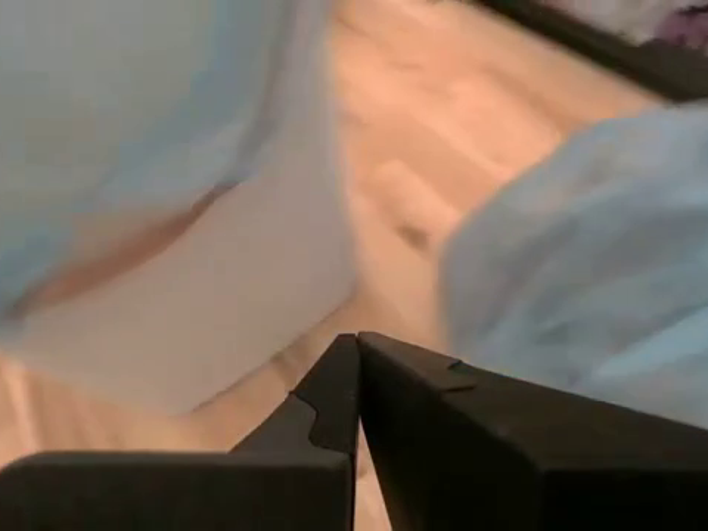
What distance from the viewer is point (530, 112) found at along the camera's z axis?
414mm

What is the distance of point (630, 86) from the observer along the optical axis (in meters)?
0.41

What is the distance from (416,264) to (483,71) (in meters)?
0.21

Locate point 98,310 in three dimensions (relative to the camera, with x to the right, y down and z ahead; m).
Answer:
(-0.104, 0.018, 0.185)

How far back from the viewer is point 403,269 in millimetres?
353

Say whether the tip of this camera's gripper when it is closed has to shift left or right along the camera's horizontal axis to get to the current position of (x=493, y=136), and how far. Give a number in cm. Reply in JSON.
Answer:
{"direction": "right", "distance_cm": 11.4}

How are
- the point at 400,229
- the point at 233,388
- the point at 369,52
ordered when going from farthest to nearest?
1. the point at 369,52
2. the point at 400,229
3. the point at 233,388

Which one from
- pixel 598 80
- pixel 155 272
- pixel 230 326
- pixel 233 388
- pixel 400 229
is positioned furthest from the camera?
pixel 598 80

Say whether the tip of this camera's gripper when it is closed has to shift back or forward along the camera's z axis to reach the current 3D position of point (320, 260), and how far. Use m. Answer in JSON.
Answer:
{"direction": "forward", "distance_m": 0.178}

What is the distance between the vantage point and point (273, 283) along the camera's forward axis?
0.27m

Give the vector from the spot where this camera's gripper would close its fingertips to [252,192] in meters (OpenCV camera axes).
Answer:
(-0.044, -0.051, 0.093)

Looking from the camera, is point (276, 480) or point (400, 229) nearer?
point (276, 480)

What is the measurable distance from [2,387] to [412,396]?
0.40m

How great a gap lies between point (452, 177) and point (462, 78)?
118 millimetres

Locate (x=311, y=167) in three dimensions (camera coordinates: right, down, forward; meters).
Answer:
(-0.020, -0.046, 0.225)

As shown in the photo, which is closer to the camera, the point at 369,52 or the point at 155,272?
the point at 155,272

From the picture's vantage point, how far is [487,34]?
0.47m

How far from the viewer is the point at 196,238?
0.20 metres

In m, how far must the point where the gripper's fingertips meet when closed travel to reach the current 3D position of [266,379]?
0.23

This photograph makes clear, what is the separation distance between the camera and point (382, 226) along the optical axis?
1.228ft

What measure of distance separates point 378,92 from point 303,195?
10.22 inches

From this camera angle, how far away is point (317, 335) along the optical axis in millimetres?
334

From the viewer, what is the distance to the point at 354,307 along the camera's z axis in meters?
0.34

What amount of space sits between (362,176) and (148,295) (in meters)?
0.24

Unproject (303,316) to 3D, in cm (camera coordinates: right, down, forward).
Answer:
(-3.4, 3.4, 31.5)

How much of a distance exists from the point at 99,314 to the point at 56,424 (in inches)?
7.90

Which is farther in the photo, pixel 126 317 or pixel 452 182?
pixel 452 182
